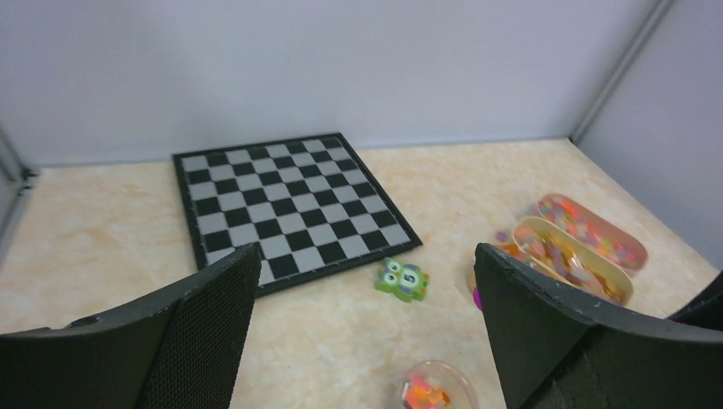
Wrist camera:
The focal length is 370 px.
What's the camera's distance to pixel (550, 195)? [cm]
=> 68.5 cm
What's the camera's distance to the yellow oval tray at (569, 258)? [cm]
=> 58.7 cm
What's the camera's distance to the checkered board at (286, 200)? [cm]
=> 59.1 cm
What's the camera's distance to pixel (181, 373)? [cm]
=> 8.4 cm
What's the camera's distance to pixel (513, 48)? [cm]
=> 74.2 cm
